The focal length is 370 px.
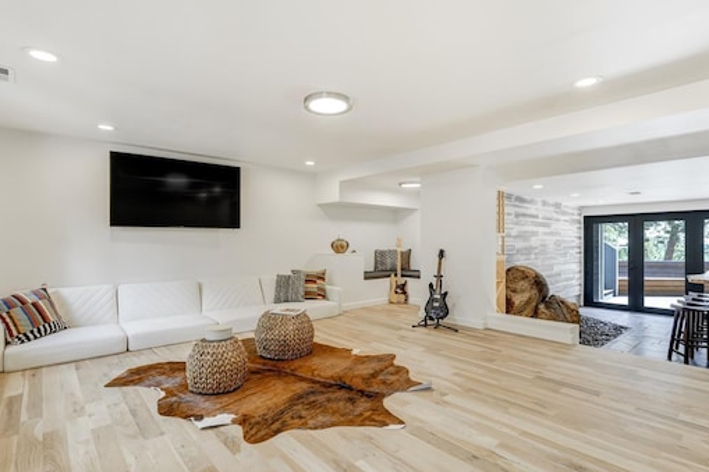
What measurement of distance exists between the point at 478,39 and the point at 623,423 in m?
2.63

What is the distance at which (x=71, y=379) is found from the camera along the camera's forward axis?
328cm

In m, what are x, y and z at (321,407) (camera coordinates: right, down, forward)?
(-0.24, 1.25, 2.66)

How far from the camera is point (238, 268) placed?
589 centimetres

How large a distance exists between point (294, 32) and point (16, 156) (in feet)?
13.1

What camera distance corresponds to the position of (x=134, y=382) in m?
3.19

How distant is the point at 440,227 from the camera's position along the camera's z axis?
5.37 metres

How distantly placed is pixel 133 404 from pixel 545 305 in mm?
5114

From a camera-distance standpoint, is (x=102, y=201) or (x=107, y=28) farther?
(x=102, y=201)

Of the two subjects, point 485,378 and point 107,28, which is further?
point 485,378

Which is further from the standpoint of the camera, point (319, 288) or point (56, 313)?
point (319, 288)

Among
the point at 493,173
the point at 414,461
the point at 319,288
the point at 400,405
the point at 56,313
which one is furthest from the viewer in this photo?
the point at 319,288

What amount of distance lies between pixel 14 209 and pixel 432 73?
4724 mm

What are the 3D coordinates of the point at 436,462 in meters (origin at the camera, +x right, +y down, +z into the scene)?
(0.44, 1.23, 1.96)

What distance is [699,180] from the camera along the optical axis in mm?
5679

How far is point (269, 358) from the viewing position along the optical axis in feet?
12.5

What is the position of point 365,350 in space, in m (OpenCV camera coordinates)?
(0.13, 1.26, 4.05)

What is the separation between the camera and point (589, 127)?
11.1 feet

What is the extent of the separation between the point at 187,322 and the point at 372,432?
123 inches

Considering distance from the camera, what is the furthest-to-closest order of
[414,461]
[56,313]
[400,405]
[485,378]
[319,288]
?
1. [319,288]
2. [56,313]
3. [485,378]
4. [400,405]
5. [414,461]

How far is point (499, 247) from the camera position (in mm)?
5928

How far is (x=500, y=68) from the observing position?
2683 mm

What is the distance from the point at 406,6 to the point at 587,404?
9.52ft
